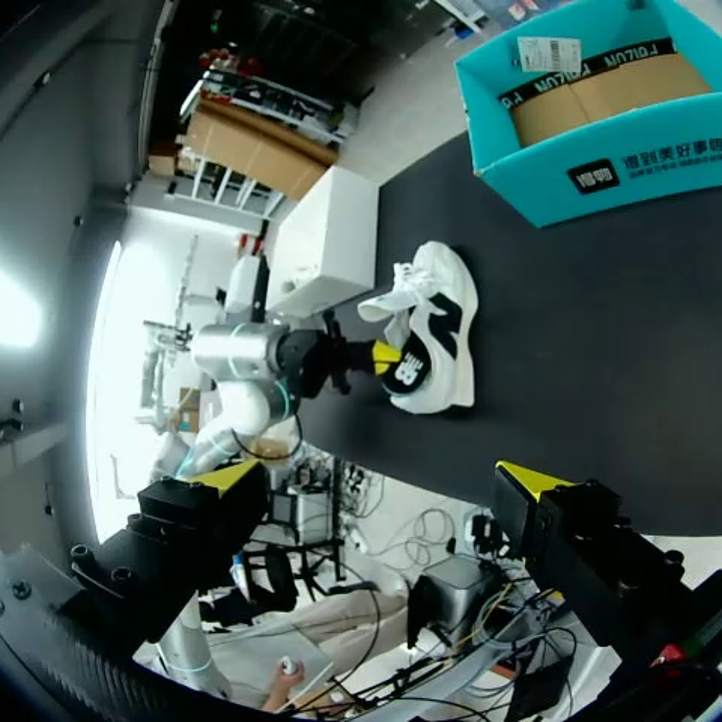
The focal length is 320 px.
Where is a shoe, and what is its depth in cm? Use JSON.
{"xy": [430, 301], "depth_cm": 46.9}
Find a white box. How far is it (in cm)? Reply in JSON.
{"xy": [324, 251], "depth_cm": 64.5}
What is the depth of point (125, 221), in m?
3.648
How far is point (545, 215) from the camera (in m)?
0.367
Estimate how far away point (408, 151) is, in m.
2.068
